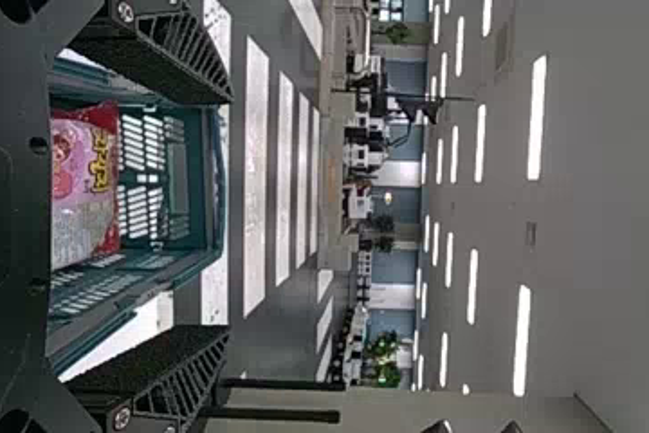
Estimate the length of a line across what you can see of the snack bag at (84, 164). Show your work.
True size ≈ 15.9 cm
Edges: (84, 111), (86, 257)
Size in pixels = √((86 - 84)² + (257 - 111)²) = 146 px
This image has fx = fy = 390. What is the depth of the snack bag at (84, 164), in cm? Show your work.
Depth = focal length · true size / size in pixels = 390 · 15.9 / 146 = 42.5 cm
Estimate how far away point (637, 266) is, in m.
2.41
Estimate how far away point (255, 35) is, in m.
3.17
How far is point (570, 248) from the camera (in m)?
3.27
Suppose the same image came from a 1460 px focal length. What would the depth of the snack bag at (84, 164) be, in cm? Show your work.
Depth = focal length · true size / size in pixels = 1460 · 15.9 / 146 = 159.0 cm
